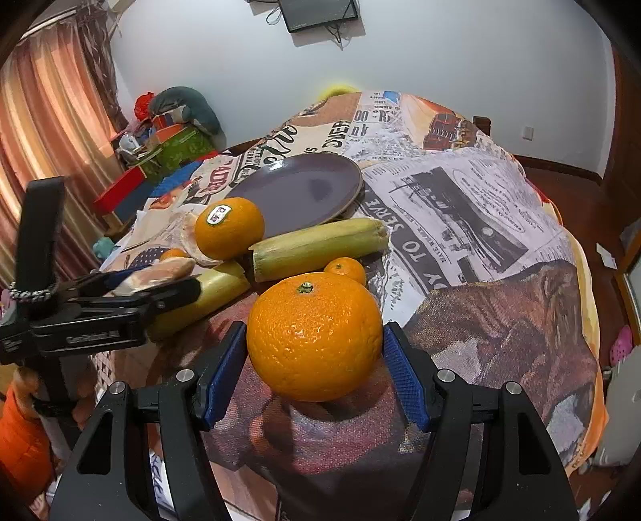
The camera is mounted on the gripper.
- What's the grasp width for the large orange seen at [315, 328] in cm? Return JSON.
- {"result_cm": 5.9}
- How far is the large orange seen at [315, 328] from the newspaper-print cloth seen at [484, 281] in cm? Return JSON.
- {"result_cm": 17.2}
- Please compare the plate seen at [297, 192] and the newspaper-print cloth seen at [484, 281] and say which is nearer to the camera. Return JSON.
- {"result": "newspaper-print cloth"}
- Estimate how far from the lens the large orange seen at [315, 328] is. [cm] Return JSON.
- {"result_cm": 9.4}
